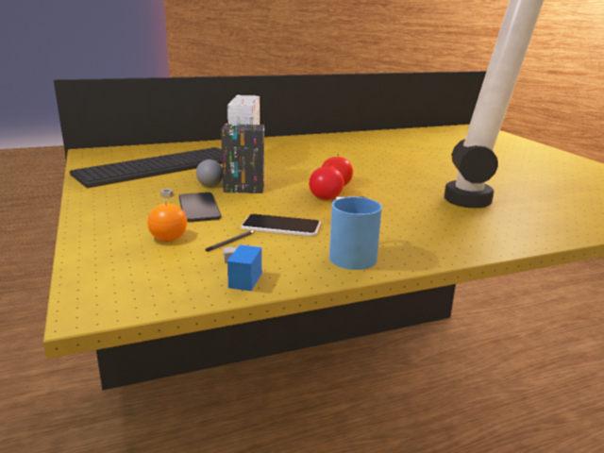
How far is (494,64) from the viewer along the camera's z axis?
111.0 centimetres

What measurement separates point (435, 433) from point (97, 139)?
146.9 centimetres

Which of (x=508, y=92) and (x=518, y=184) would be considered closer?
(x=508, y=92)

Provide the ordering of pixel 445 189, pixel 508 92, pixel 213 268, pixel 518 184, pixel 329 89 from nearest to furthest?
pixel 213 268, pixel 508 92, pixel 445 189, pixel 518 184, pixel 329 89

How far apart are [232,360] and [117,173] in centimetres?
104.0

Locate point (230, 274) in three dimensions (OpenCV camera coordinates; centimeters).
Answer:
(-11.3, 7.6, 82.5)

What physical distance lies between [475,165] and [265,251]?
0.53 metres

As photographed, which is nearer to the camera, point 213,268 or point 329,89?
point 213,268

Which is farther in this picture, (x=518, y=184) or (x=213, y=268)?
(x=518, y=184)

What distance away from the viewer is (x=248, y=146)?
3.970 ft

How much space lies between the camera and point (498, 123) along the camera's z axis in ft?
3.76

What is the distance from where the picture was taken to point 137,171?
1338mm

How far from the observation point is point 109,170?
4.394 feet

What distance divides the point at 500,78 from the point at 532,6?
5.84 inches

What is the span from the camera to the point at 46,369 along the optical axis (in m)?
2.03

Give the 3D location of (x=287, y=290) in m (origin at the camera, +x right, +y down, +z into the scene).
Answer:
(-0.023, 0.102, 0.836)

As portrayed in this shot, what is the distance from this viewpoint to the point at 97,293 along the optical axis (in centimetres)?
81.3

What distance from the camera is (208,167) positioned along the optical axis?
125.2 centimetres

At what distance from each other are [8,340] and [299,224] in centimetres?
174.6

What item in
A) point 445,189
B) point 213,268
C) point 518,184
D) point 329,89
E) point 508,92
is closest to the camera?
point 213,268

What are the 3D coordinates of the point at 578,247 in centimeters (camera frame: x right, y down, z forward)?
(54.0, 4.1, 101.4)

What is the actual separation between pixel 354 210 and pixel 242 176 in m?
0.38

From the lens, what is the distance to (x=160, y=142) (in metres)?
1.67
